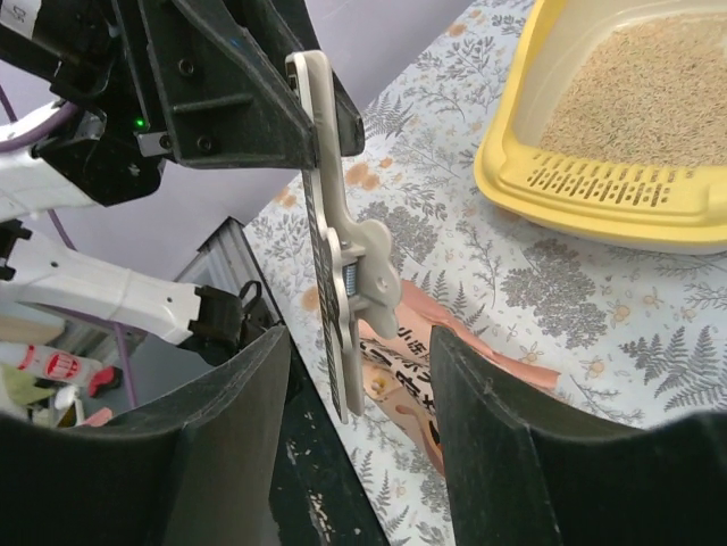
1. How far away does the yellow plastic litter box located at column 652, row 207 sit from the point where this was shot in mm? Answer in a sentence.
The yellow plastic litter box located at column 652, row 207 sits 359 millimetres from the camera.
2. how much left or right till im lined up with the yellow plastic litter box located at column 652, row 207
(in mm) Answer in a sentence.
The lateral shift required before the jaws line up with the yellow plastic litter box located at column 652, row 207 is 235 millimetres to the right.
